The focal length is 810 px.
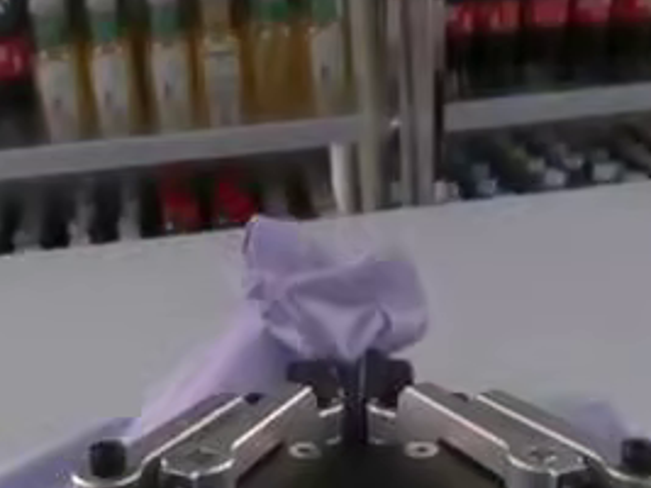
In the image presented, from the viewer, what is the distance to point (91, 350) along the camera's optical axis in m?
0.445

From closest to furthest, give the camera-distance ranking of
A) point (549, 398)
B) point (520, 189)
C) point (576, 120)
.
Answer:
point (549, 398), point (520, 189), point (576, 120)

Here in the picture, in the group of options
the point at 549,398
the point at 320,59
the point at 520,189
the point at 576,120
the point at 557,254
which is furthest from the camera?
the point at 576,120

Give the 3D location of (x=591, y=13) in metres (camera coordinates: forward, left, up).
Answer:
(1.137, -0.379, 0.329)

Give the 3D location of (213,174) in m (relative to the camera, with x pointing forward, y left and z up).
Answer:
(1.254, 0.176, 0.110)

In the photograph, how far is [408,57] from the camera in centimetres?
99.2

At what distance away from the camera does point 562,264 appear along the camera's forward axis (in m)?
0.516

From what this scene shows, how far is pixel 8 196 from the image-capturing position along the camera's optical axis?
50.32 inches

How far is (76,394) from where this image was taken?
1.337 feet

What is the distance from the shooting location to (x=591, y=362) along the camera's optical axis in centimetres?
41.8

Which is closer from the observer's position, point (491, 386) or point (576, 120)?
point (491, 386)

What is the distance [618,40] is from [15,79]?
84.9 cm

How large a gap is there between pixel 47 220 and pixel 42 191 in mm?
107

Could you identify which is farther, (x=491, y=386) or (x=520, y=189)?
(x=520, y=189)

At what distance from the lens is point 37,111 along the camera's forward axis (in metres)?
1.042

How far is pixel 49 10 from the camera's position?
987 millimetres

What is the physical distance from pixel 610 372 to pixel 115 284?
296 millimetres

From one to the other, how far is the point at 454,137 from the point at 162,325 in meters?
1.014

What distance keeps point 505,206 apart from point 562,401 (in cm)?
24.0

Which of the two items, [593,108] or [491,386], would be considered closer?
[491,386]

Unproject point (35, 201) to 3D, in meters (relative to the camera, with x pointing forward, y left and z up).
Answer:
(1.277, 0.467, 0.069)

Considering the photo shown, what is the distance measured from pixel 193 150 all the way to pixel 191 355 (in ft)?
2.171

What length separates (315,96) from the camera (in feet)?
3.596
